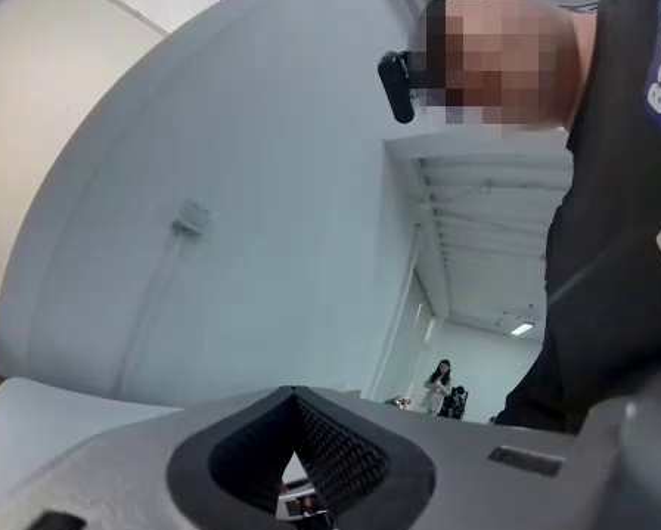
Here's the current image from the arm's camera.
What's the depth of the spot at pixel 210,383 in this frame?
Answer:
It's about 584 millimeters away.
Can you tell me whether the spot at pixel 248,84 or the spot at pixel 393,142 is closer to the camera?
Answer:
The spot at pixel 248,84 is the nearer one.
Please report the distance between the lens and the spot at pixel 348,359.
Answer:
The spot at pixel 348,359 sits about 1343 millimeters away.
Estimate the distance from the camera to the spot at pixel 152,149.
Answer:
That's 400 millimeters.
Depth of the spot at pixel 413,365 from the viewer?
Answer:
Approximately 3826 millimeters.
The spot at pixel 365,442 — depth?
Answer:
It's about 63 millimeters away.
